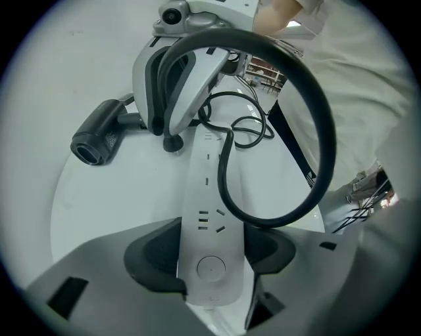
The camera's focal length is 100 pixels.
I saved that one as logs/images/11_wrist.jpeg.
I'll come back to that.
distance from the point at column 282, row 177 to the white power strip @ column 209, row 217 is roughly 5.6 inches
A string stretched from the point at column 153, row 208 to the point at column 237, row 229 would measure 3.8 inches.
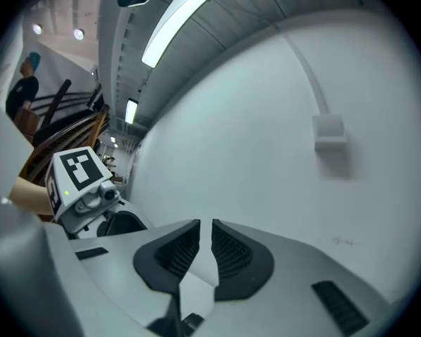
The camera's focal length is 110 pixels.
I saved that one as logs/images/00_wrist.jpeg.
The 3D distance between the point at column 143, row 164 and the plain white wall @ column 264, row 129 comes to 81.7 inches.
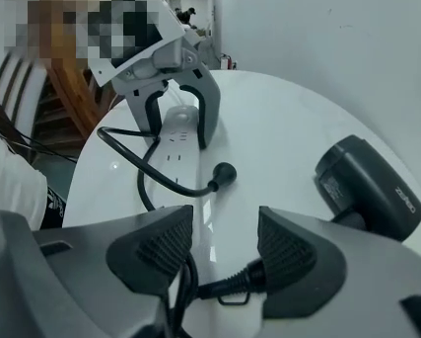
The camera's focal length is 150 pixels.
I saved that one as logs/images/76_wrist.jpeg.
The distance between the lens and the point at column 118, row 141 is 9.9 inches.
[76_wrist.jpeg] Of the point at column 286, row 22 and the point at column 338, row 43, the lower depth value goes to the point at column 338, row 43.
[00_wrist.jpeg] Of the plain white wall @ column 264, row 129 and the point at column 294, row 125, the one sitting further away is the plain white wall @ column 264, row 129.
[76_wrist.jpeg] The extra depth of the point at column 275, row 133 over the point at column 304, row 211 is 3.0 inches.
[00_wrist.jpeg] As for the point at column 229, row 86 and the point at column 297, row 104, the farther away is the point at column 229, row 86.
